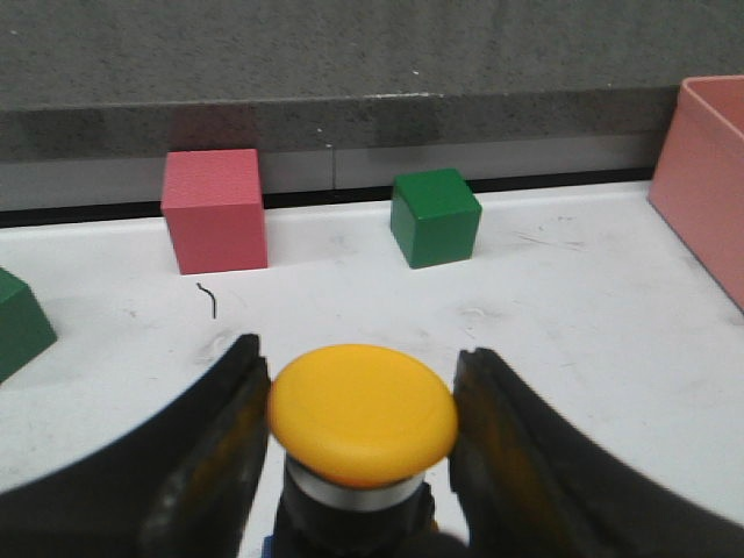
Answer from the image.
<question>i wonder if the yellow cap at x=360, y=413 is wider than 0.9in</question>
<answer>Yes.</answer>
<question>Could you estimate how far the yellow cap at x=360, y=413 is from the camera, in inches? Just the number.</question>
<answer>4.0</answer>
